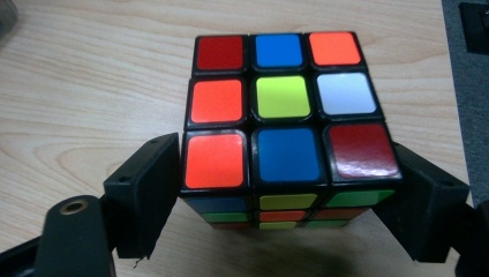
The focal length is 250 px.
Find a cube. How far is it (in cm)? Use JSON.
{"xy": [283, 92], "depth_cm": 6.7}
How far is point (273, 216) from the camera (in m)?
0.09
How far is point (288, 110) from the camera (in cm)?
6.4
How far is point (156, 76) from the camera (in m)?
0.16
